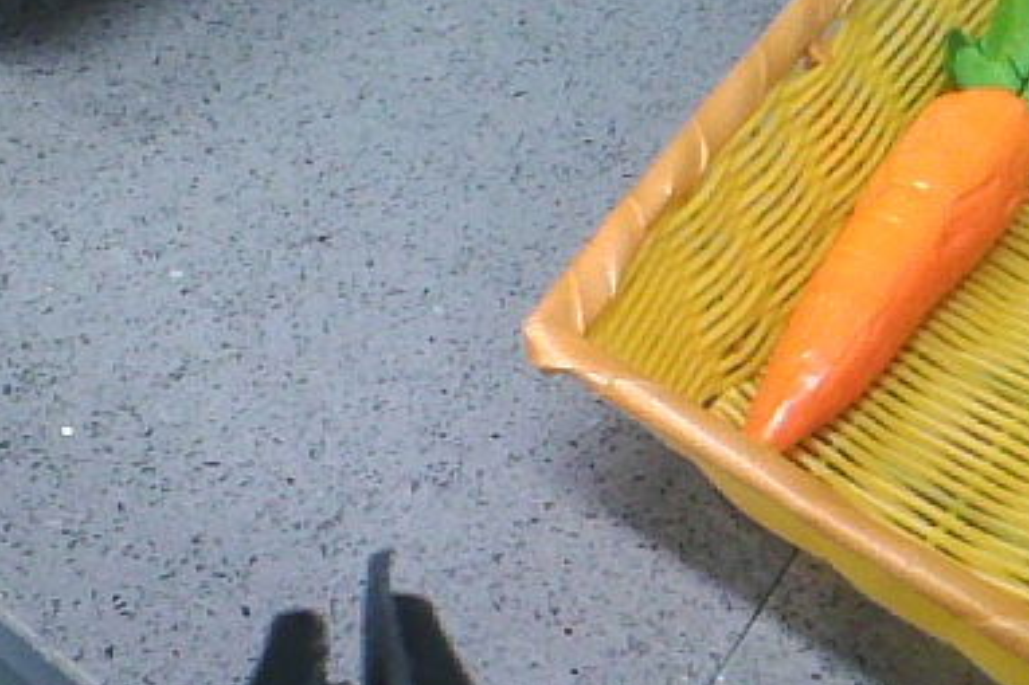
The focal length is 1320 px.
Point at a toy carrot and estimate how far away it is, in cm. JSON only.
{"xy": [938, 202], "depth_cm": 35.9}
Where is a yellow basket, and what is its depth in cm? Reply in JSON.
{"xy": [1003, 492], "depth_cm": 34.5}
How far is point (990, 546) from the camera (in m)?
0.335
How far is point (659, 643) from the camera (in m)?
0.327
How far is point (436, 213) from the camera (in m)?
0.415
